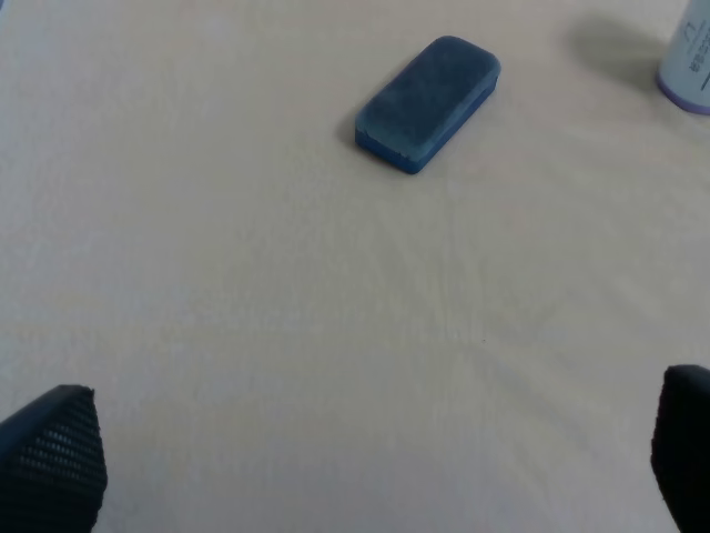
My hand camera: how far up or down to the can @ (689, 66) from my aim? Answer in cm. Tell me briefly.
Jog 1.3 centimeters up.

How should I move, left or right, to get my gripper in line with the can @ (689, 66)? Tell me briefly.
I'm going with right.

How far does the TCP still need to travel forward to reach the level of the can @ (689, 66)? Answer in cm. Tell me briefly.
37.9 centimeters or so.

